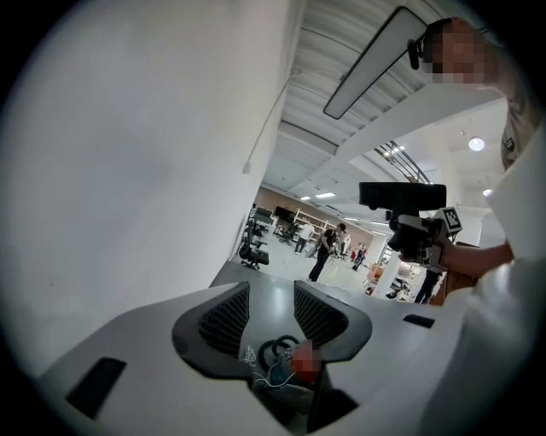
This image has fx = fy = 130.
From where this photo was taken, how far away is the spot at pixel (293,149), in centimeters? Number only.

274

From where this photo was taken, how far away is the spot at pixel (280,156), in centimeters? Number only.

337

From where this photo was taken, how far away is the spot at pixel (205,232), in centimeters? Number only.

71

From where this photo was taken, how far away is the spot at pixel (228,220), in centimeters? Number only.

119

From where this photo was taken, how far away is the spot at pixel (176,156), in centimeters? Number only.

27

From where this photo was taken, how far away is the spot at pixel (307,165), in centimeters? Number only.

330

